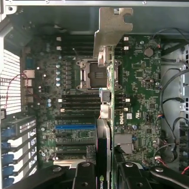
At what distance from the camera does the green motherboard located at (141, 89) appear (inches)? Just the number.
15.5
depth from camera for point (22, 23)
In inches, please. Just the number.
11.6
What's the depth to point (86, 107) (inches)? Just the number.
15.3
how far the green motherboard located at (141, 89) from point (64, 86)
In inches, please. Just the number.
6.9
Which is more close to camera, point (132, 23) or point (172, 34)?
point (132, 23)
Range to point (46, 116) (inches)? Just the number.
15.4
